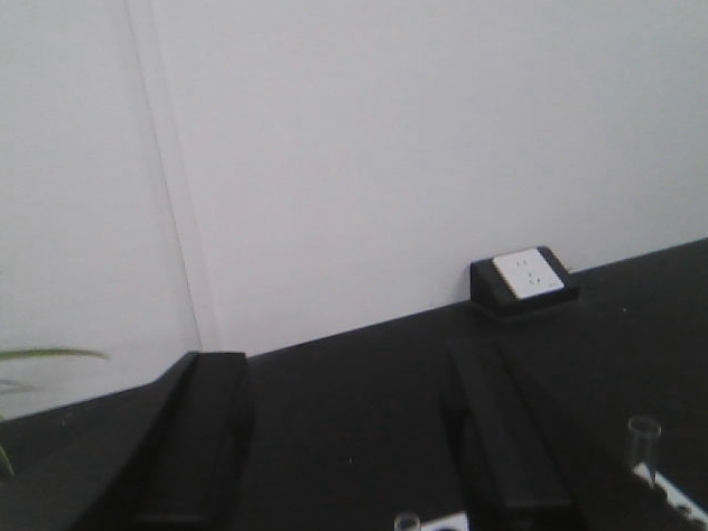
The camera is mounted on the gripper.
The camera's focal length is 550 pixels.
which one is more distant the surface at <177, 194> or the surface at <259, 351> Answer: the surface at <259, 351>
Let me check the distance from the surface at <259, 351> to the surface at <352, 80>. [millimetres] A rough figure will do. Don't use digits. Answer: four hundred fifteen millimetres
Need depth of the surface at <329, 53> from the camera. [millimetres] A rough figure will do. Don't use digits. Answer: seven hundred twenty-six millimetres
